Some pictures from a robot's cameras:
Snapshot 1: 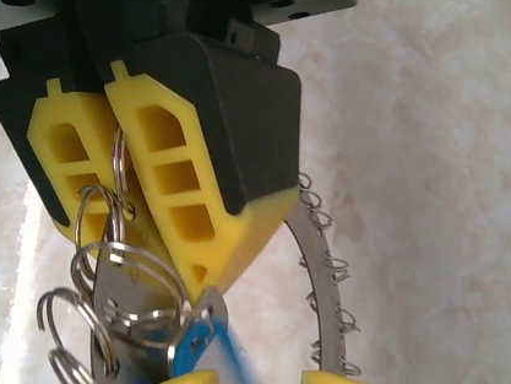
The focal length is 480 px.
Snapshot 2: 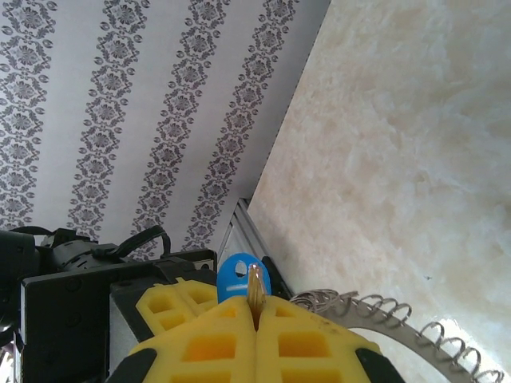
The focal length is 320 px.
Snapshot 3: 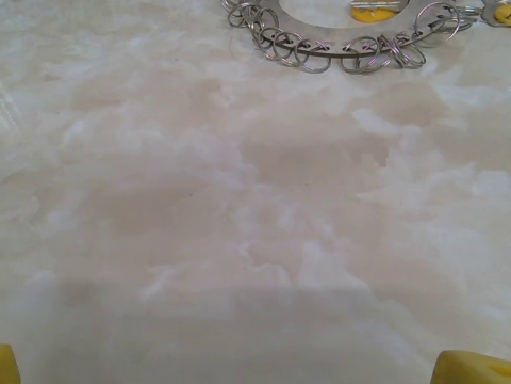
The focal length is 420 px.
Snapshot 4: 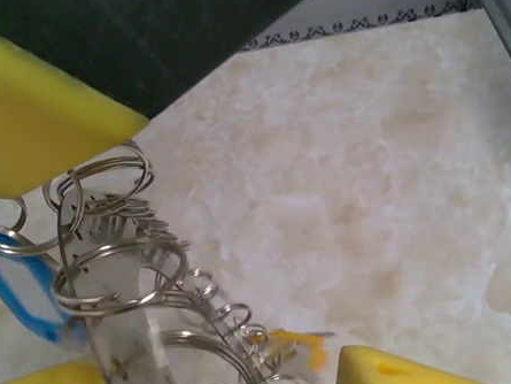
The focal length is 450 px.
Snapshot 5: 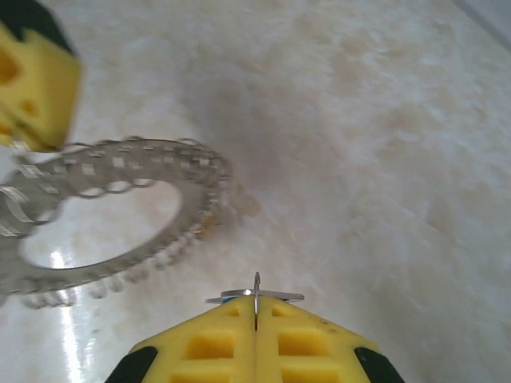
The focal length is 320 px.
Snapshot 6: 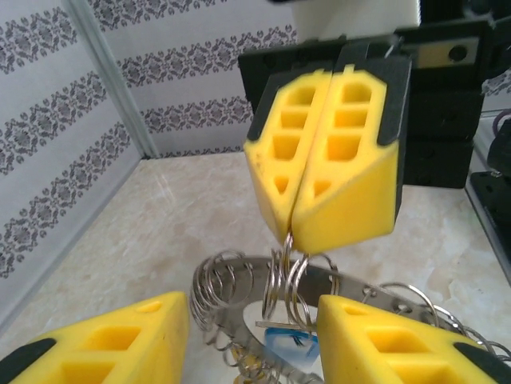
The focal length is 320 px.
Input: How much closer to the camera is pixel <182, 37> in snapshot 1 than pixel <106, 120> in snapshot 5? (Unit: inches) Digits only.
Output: 10.2
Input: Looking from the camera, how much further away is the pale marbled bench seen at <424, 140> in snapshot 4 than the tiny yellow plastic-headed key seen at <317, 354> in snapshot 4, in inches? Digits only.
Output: 4.0
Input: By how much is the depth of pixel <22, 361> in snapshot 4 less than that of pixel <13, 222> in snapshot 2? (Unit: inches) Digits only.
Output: 11.4
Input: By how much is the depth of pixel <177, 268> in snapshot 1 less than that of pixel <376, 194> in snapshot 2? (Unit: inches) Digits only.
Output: 11.3
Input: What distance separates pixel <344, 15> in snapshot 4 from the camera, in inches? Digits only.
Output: 24.0
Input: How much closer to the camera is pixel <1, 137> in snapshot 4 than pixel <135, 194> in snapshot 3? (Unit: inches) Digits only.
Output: 4.9
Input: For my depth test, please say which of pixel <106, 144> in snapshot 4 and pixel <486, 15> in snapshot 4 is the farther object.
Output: pixel <486, 15> in snapshot 4
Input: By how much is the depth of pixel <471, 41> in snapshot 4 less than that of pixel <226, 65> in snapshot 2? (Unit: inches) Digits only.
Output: 6.2
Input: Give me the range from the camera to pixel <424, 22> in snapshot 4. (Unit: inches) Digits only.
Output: 20.7
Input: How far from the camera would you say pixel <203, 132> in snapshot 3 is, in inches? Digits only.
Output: 8.6
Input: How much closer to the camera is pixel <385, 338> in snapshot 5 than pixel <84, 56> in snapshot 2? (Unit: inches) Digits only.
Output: 11.6
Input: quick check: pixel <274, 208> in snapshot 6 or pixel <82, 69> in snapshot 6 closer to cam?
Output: pixel <274, 208> in snapshot 6
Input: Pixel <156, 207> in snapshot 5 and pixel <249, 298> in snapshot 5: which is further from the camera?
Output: pixel <156, 207> in snapshot 5
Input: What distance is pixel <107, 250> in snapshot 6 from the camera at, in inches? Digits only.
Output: 23.1
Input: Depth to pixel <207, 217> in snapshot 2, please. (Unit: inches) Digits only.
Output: 31.4
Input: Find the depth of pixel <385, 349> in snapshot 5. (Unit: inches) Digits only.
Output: 10.1
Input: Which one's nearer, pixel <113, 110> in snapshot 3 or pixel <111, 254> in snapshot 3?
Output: pixel <111, 254> in snapshot 3
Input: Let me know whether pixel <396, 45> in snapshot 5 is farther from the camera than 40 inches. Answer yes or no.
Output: No
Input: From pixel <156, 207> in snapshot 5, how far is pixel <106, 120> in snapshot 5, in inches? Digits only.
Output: 5.1
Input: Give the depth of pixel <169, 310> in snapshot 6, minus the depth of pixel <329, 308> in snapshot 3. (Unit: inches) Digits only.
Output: -3.1
